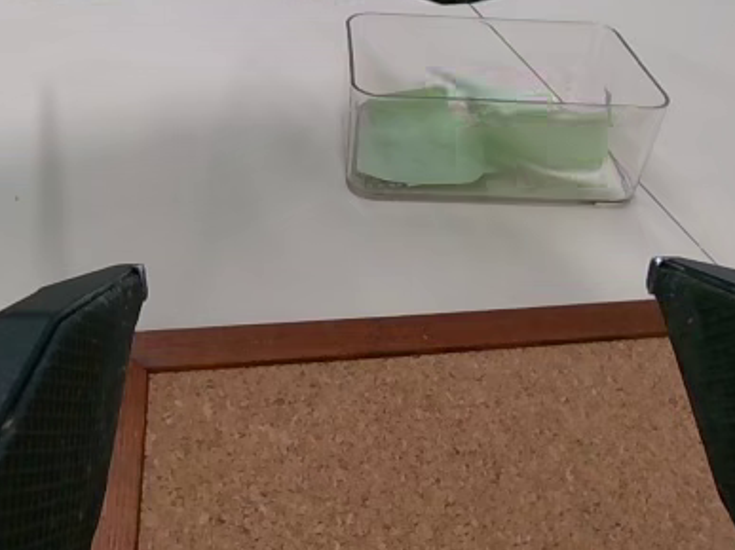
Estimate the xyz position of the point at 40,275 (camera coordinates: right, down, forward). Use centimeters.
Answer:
(-13.5, 0.0, 30.3)

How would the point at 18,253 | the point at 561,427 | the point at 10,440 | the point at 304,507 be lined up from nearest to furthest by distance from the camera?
the point at 10,440, the point at 304,507, the point at 561,427, the point at 18,253

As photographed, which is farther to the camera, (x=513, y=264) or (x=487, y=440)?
(x=513, y=264)

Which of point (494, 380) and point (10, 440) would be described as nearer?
point (10, 440)

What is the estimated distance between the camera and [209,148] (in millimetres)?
381

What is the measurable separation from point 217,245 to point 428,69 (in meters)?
0.19

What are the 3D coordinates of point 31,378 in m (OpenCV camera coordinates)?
(-0.030, 0.009, 0.066)

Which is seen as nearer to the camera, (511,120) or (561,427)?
(561,427)

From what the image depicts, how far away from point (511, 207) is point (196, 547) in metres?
0.22

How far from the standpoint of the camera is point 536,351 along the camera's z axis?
27.6 cm

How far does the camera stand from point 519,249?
34.0 centimetres

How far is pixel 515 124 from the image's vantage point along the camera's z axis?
1.235 feet

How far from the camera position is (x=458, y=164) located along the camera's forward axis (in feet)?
1.23

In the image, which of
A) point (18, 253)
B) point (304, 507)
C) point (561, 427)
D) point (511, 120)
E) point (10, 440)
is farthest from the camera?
point (511, 120)

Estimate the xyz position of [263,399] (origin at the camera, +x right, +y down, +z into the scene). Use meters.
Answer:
(-0.034, 0.040, 0.247)

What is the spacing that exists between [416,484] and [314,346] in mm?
63

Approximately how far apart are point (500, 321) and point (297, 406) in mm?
87

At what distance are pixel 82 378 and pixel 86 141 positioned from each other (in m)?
0.34

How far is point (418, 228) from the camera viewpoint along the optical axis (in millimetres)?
344

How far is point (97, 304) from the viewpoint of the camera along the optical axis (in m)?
0.08

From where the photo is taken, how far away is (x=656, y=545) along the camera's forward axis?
0.22 metres

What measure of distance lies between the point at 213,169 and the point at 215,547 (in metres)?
0.21

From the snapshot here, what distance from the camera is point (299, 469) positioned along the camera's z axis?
0.23 meters
